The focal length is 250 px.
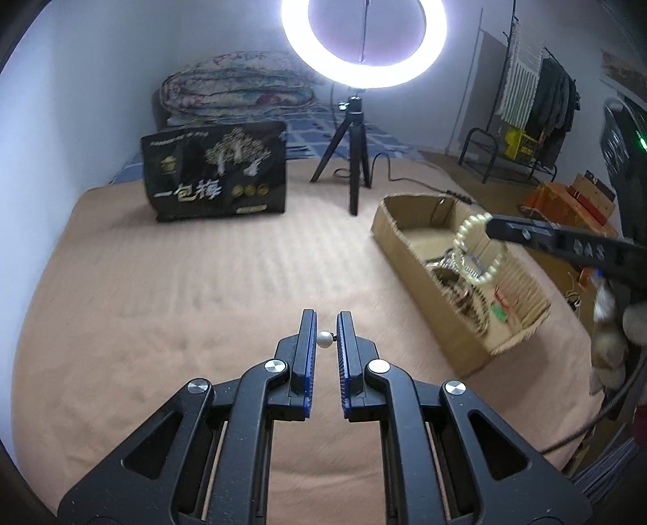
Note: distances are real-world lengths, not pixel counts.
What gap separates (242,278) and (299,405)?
24.6cm

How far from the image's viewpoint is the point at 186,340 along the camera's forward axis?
8.74 inches

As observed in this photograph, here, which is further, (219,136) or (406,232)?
(406,232)

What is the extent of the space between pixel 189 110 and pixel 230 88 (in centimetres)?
20.0

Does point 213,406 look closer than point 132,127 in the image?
Yes

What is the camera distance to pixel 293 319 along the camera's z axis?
10.27 inches

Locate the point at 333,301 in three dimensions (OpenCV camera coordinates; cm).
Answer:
(1.0, 5.3, 28.5)

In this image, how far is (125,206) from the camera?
37.3 cm

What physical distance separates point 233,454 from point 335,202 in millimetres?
432

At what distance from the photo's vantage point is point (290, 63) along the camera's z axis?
0.815 meters

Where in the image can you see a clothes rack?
[525,120]

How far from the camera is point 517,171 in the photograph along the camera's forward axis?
210.8 centimetres

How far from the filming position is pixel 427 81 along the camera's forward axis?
1.442m

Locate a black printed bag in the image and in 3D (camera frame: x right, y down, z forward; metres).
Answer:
[214,177], at (-0.169, -0.118, 0.343)

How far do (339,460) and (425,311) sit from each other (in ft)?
0.619

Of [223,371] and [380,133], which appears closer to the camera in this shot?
[223,371]

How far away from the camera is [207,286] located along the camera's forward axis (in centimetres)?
27.7

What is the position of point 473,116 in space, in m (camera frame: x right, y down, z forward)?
(1.373, -1.281, 1.730)

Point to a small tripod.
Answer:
(354,161)

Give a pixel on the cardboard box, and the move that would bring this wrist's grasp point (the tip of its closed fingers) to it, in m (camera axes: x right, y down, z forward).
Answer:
(409,254), offset (0.098, -0.036, 0.147)

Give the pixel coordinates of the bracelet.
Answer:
[477, 252]

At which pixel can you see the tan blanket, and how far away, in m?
(182, 291), 0.265 m

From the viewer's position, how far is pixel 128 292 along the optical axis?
24.6 cm
